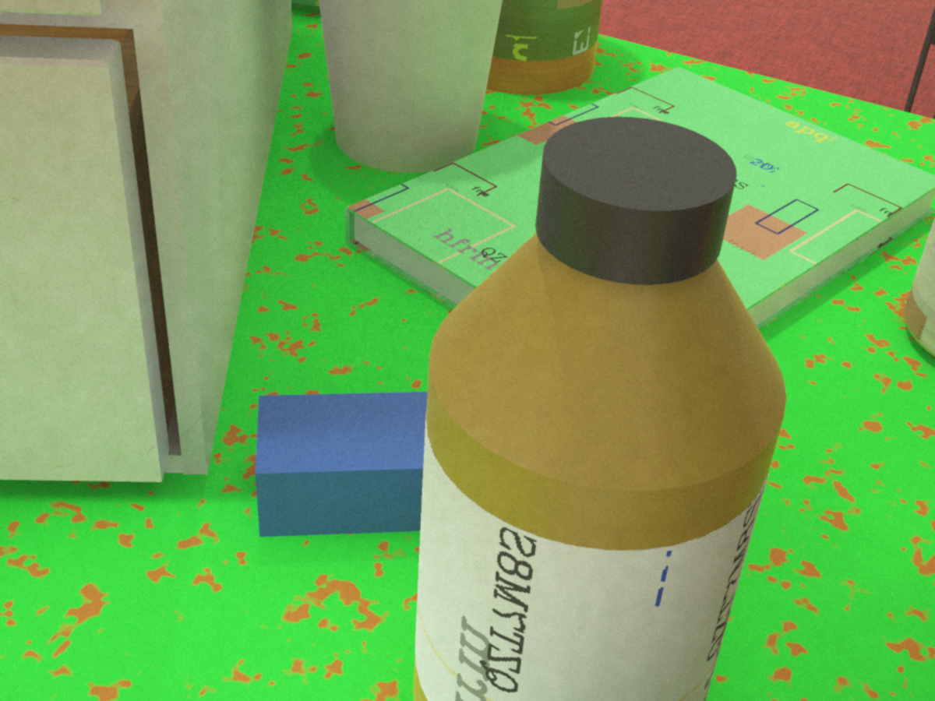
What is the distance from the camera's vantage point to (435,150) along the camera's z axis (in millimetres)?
450

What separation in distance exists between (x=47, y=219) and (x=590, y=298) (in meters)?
0.129

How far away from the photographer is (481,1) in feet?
1.372

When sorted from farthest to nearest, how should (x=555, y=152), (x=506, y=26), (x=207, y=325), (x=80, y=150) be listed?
(x=506, y=26) → (x=207, y=325) → (x=80, y=150) → (x=555, y=152)

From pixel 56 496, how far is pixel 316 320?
0.099m

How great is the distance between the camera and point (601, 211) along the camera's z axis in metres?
0.181

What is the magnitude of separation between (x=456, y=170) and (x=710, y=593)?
24.3 cm

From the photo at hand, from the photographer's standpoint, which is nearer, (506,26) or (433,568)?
(433,568)

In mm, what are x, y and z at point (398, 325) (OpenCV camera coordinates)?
(-21, -8, 378)

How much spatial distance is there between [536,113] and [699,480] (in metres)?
0.327

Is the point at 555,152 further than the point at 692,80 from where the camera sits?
No

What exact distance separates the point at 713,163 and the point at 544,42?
32.2 centimetres

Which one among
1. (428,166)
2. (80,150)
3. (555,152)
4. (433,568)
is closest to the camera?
(555,152)

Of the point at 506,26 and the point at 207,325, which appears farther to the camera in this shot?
the point at 506,26

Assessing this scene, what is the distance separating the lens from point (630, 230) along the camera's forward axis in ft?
0.593

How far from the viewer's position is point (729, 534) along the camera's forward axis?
8.16 inches

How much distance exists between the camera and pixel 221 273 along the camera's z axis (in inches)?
13.35

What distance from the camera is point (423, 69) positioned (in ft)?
1.394

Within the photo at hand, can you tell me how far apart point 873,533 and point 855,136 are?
0.230 metres

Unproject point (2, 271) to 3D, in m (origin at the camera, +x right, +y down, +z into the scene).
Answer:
(-0.101, -0.017, 0.267)

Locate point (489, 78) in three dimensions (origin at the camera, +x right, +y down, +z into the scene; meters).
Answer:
(0.009, -0.113, 0.510)

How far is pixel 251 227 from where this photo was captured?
40.8cm

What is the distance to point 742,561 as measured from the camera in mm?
224
